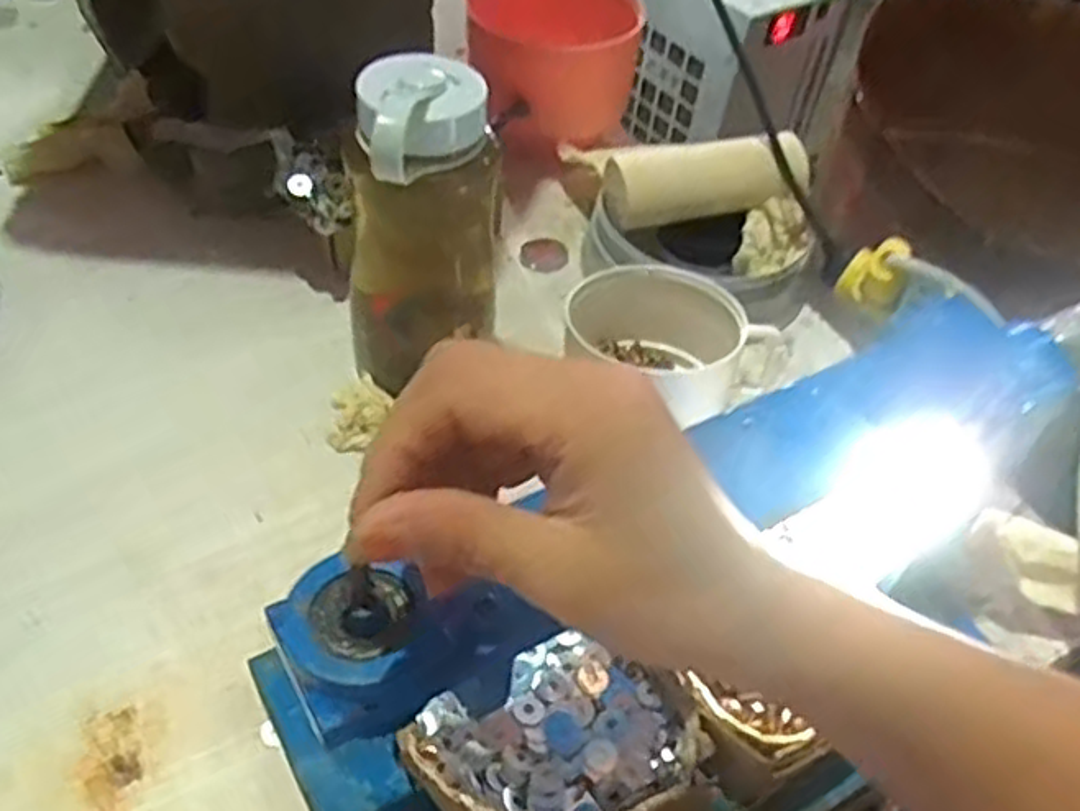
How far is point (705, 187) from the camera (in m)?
0.665
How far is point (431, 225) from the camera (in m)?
0.500
